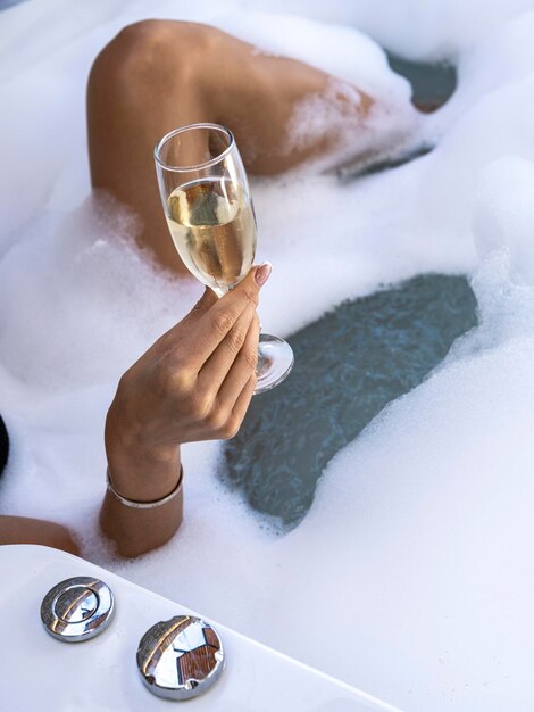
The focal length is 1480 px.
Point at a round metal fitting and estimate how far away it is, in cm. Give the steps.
Pixel: (181, 657)
Edge pixels: (141, 676), (219, 638)
Apparent size = √((219 - 141)² + (676 - 638)²) = 87 px
True size ≈ 5.0 cm
Depth = focal length · true size / apparent size = 1480 · 5.0 / 87 = 85.1 cm
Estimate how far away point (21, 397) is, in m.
1.37
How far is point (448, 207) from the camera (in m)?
1.45
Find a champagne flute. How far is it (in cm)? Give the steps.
Pixel: (214, 222)
Edge pixels: (182, 126), (273, 386)
Apparent size = √((273 - 182)² + (386 - 126)²) = 275 px
True size ≈ 19.4 cm
Depth = focal length · true size / apparent size = 1480 · 19.4 / 275 = 104.4 cm
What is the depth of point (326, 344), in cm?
136.3
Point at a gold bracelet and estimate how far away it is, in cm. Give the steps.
Pixel: (144, 503)
Edge pixels: (108, 491), (178, 493)
Apparent size = √((178 - 108)² + (493 - 491)²) = 70 px
True size ≈ 5.4 cm
Depth = focal length · true size / apparent size = 1480 · 5.4 / 70 = 114.2 cm
